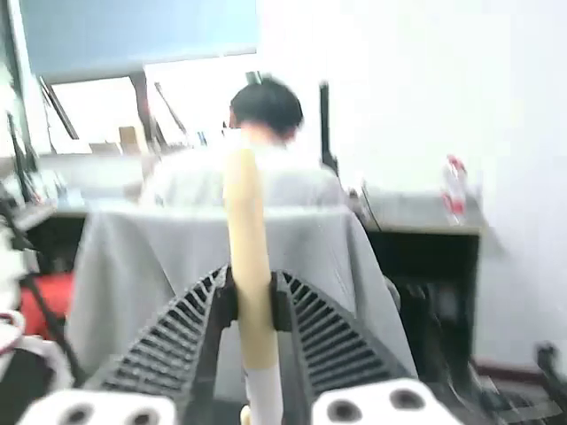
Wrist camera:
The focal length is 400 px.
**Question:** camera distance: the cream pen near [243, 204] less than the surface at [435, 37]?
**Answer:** Yes

